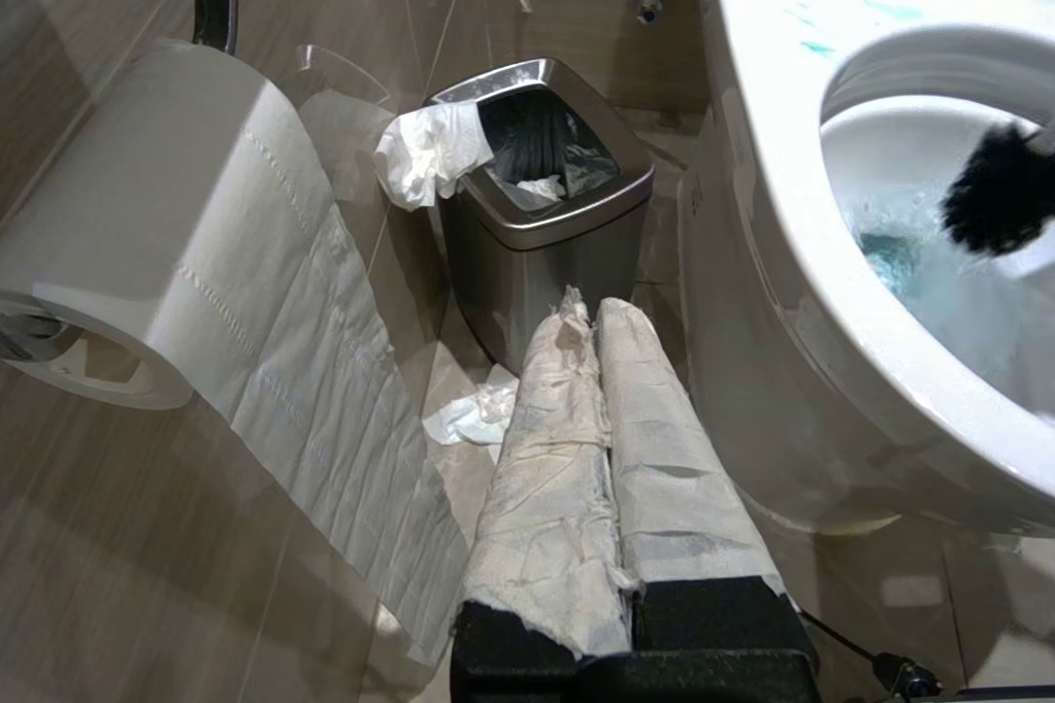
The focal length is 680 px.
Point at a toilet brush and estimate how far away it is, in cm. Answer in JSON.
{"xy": [1011, 187], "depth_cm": 59.6}
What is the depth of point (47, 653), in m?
0.290
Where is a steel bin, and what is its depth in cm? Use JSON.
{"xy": [542, 229], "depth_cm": 62.6}
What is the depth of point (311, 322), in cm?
27.3
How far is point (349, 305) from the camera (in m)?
0.305
